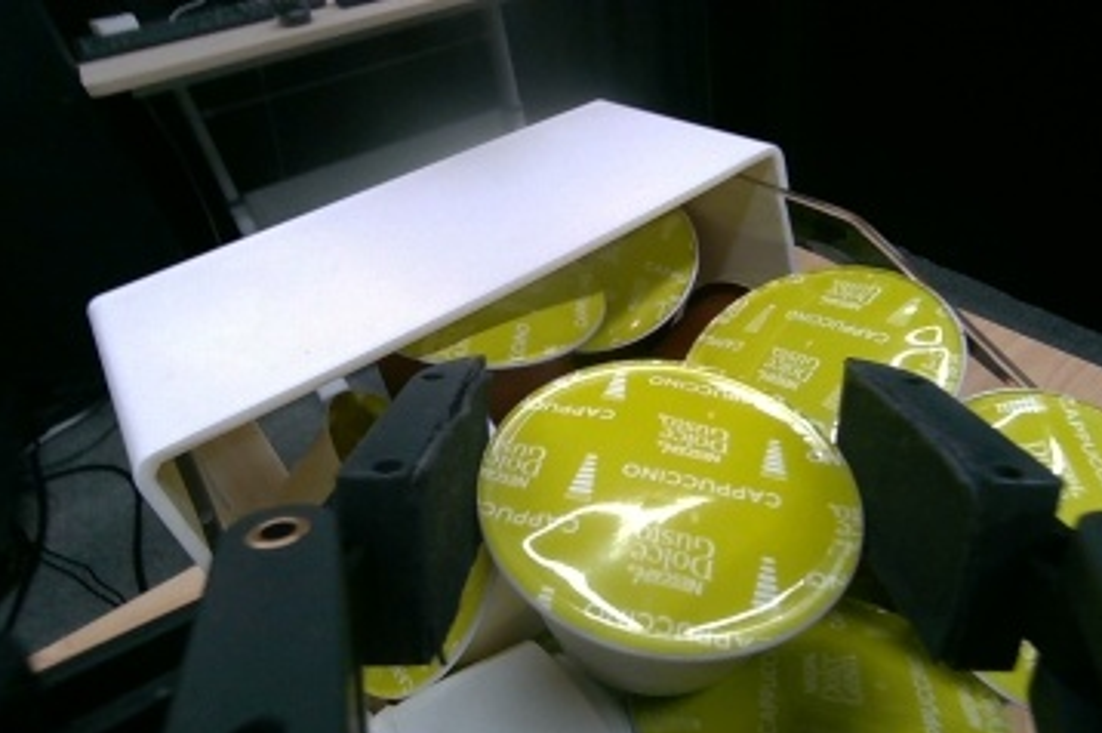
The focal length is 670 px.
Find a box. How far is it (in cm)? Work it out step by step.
Pixel: (269, 315)
Endpoints: (127, 442), (741, 135)
Span in the image = sqrt((741 - 127)^2 + (442 - 135)^2) = 686 px
True span ≈ 13.4 cm
Distance from the camera = focal length * true span / span in the image = 670 * 13.4 / 686 = 13.1 cm
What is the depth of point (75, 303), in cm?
135.6
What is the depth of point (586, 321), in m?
0.138
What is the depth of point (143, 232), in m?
1.253
